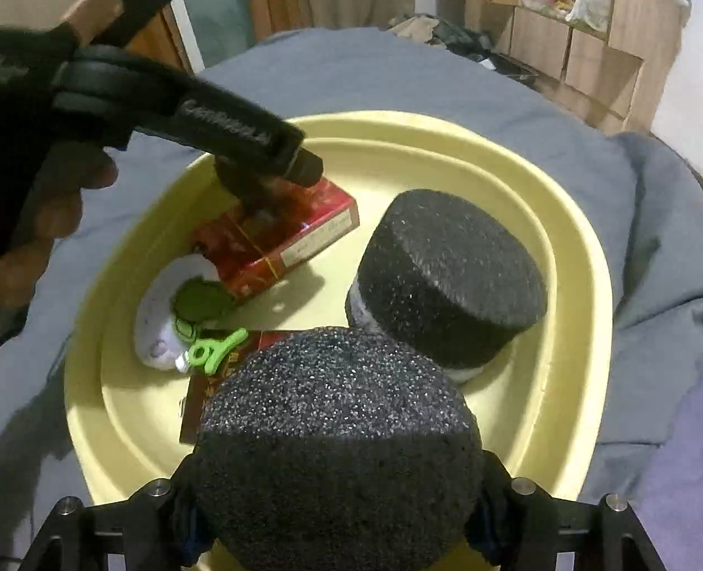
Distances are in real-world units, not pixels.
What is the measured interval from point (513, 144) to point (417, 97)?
0.496 ft

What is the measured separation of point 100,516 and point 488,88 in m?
0.579

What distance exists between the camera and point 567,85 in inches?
50.20

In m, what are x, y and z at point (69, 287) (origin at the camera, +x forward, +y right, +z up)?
(0.261, -0.282, 0.006)

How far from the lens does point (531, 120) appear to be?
36.4cm

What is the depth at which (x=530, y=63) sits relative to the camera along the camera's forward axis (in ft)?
4.491

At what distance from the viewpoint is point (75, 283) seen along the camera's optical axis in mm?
264

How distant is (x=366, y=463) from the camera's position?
0.064 metres

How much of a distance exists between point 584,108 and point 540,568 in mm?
1934

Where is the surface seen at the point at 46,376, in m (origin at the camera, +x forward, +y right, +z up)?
(0.209, -0.272, -0.074)

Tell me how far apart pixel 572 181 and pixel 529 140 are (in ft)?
0.266

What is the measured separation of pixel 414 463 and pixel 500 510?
0.091 feet

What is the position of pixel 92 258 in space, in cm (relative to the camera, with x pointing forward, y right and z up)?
(28.0, -26.5, 3.5)

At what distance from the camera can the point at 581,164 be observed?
11.92 inches

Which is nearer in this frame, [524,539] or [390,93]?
[524,539]

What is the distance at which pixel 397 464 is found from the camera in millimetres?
65

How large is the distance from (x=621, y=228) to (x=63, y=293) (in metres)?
0.530

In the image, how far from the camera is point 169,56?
1.183 m

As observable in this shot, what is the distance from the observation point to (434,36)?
1448mm
